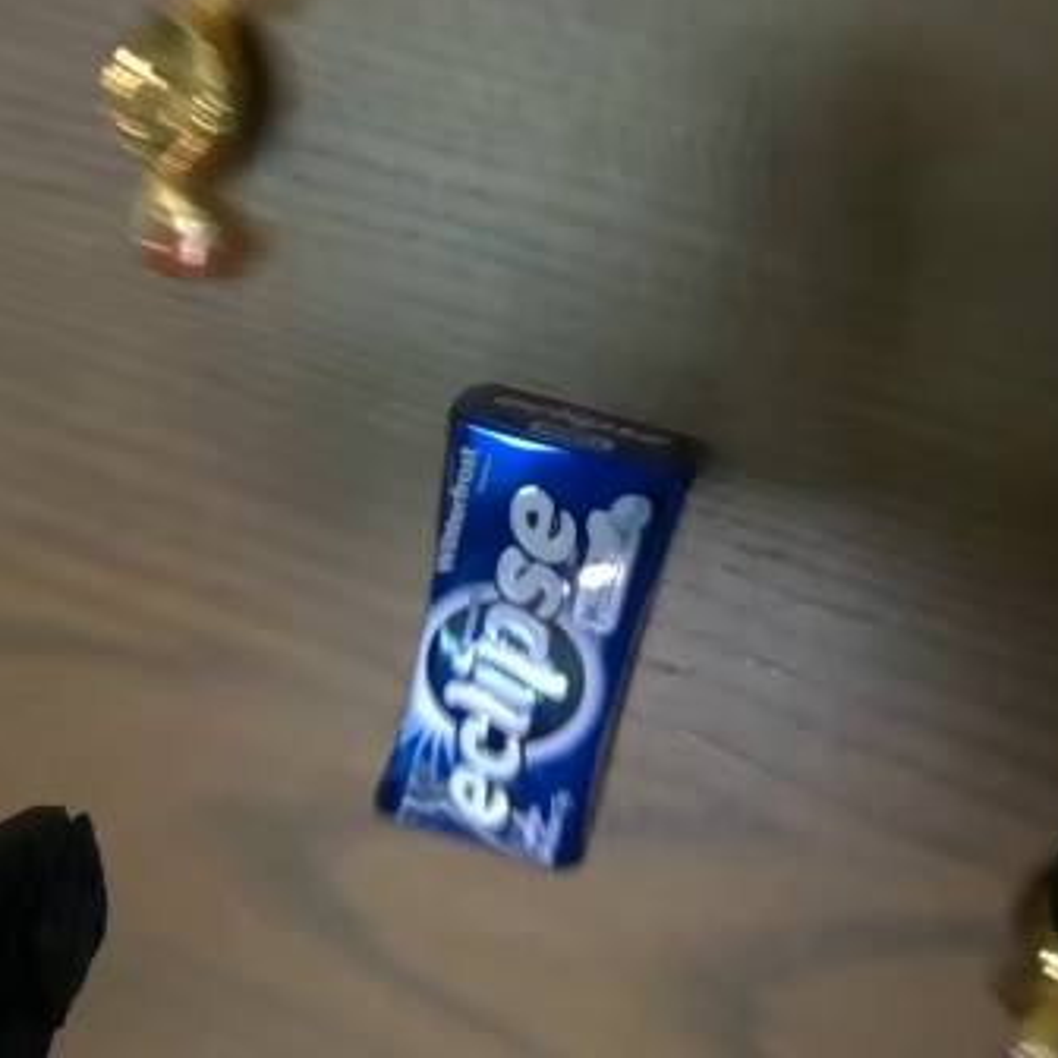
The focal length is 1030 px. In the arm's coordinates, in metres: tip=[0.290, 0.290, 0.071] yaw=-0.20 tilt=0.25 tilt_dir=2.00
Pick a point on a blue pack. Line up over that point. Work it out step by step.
Blue pack: at (536, 672)
Going straight down, the gripper lands at: (663, 568)
Gap right in the image ≈ -0.021 m
Gap up in the image ≈ -0.019 m
Image right, in the arm's axes = (cos(yaw), sin(yaw)) = (cos(-0.20), sin(-0.20)) = (0.980, -0.199)
Image up, in the arm's axes = (-sin(yaw), cos(yaw)) = (0.199, 0.980)
Move = gap right × image right + gap up × image up = -0.021 × (0.980, -0.199) + (-0.019) × (0.199, 0.980) = (-0.024, -0.014) m
Target = tip + move = (0.290, 0.290) + (-0.024, -0.014) = (0.266, 0.276) m
Distance to move = √((-0.024)² + (-0.014)²) = 0.028 m
Lined up before moving (within 0.02 m)? 0.028 ≥ 0.02, so no
